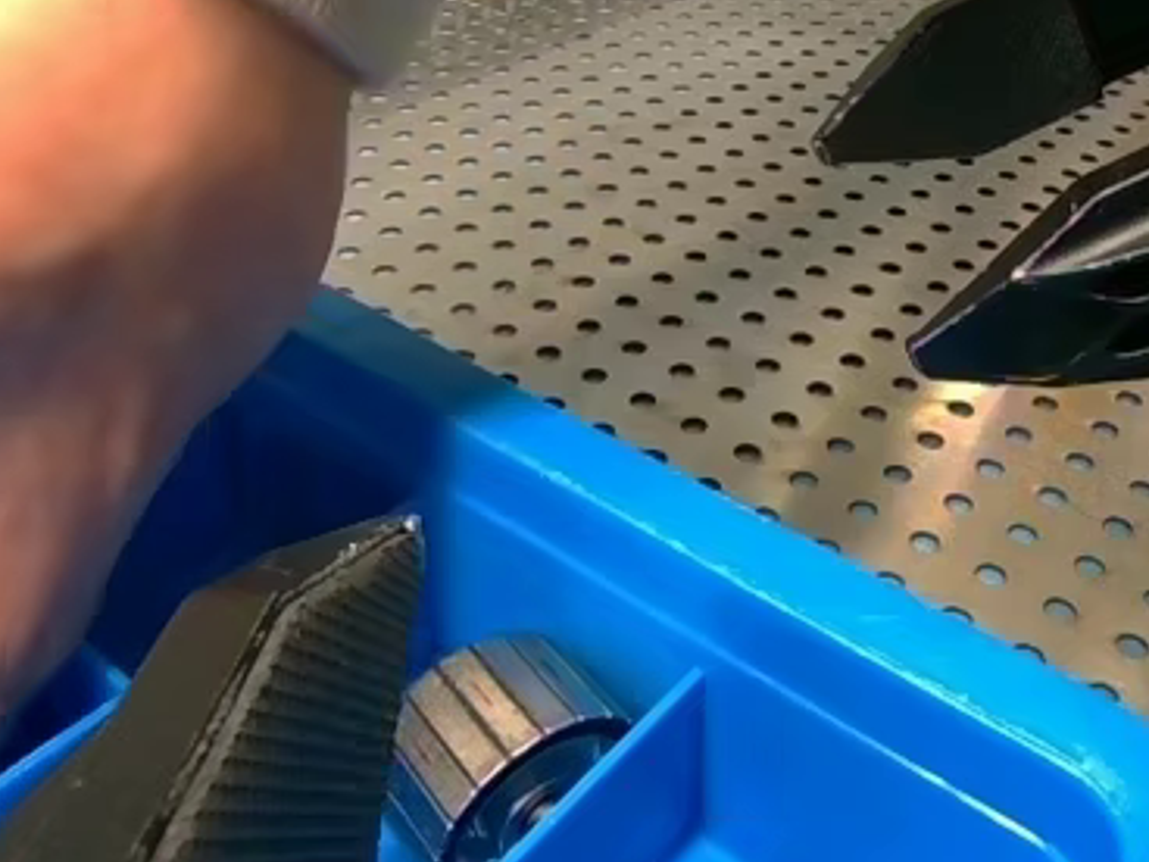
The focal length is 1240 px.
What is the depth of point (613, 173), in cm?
39.3
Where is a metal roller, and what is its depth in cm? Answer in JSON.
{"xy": [507, 723], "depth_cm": 16.7}
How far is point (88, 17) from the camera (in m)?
0.13
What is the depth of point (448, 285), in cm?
33.6
